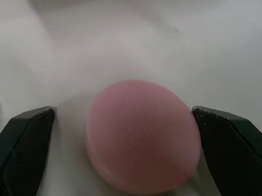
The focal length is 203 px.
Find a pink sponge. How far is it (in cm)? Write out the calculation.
Location: (141, 136)
Edge pixels: (85, 137), (200, 137)
Size in pixels = 200 - 85 = 115 px
Physical size: about 5.0 cm
Distance = focal length * physical size / size in pixels = 203 * 5.0 / 115 = 8.8 cm
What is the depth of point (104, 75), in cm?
12.2
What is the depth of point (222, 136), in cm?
7.5
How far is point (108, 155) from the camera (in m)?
0.082
